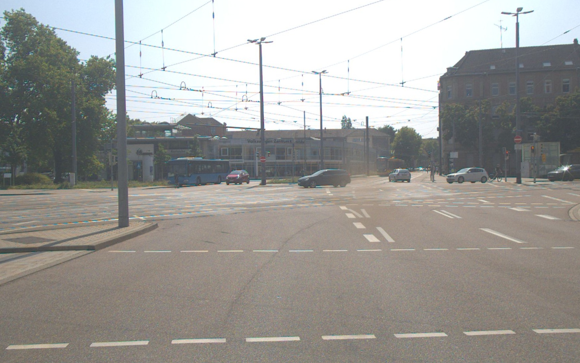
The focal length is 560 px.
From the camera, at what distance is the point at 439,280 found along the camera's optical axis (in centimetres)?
797

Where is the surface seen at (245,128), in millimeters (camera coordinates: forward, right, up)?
(55984, -4441, 5090)

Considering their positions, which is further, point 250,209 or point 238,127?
point 238,127

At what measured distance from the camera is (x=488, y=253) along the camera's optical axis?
10.7 metres

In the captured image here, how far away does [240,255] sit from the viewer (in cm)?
1021

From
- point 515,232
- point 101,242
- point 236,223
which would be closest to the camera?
point 101,242

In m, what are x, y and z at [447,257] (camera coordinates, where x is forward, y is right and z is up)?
(10.15, 2.88, -1.33)

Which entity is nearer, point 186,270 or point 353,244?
point 186,270

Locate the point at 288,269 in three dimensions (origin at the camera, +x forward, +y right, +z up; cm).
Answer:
(884, -3, -133)

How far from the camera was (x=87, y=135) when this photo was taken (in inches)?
2817

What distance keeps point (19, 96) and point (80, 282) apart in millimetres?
72316

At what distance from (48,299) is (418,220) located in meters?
12.6

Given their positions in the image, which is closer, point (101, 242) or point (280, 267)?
point (280, 267)

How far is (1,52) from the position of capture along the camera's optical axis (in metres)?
66.3

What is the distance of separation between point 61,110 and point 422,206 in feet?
189

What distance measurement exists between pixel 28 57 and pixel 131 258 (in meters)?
64.6

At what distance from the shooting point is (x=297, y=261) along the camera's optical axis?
981 cm

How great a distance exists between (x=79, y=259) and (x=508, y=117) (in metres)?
76.8

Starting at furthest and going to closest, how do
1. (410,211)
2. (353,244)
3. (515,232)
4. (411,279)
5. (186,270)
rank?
(410,211) > (515,232) > (353,244) > (186,270) > (411,279)

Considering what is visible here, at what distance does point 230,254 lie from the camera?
10455 mm

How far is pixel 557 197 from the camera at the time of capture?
1120 inches

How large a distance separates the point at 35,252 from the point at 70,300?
14.8 feet

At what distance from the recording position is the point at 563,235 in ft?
44.8
